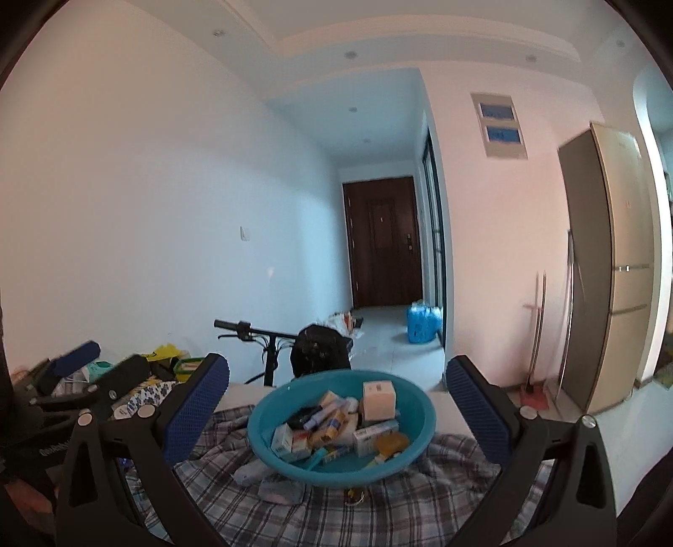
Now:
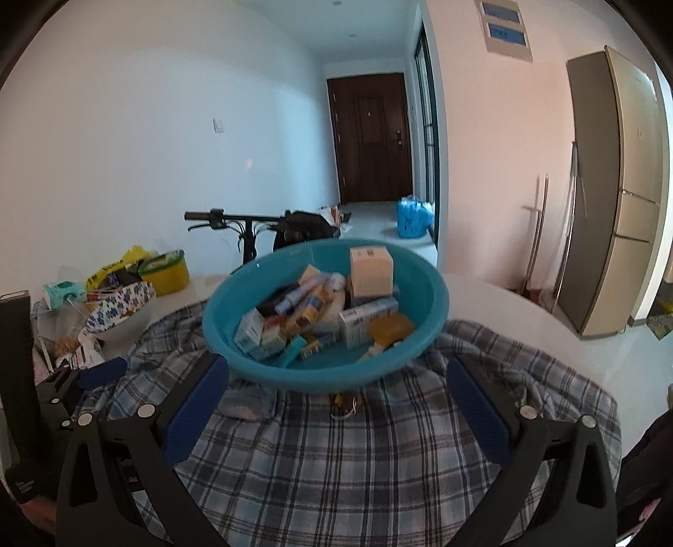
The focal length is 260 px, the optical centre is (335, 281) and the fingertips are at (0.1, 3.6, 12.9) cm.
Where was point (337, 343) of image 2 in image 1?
[351, 453]
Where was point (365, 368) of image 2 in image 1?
[371, 472]
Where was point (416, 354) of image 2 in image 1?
[406, 464]
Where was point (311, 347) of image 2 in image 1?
[330, 455]
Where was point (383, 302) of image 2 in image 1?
[387, 424]
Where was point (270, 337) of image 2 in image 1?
[299, 447]
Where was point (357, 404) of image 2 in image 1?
[364, 496]
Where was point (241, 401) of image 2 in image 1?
[275, 490]
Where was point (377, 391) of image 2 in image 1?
[380, 487]
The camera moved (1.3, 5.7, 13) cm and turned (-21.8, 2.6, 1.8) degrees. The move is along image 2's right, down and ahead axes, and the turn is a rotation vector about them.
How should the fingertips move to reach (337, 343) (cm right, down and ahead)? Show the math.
Match in image 1: (351, 453)
Lens distortion: too large to triangulate
Depth ≈ 38.6 cm
Right of the camera ≈ 0.4 cm
Down from the camera ≈ 9.5 cm
From the fingertips = (right, down, depth) - fingertips = (0.4, 9.5, 38.6) - (0.1, 3.6, 12.9) = (0.3, 5.9, 25.7) cm
Between the fingers? no
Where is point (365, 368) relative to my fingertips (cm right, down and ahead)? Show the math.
Match in image 1: (371, 472)
Lens distortion: too large to triangulate
Depth ≈ 22.3 cm
Right of the camera ≈ 2.7 cm
Down from the camera ≈ 7.8 cm
From the fingertips = (right, down, depth) - fingertips = (2.7, 7.8, 22.3) - (0.1, 3.6, 12.9) = (2.6, 4.2, 9.4) cm
Between the fingers? no
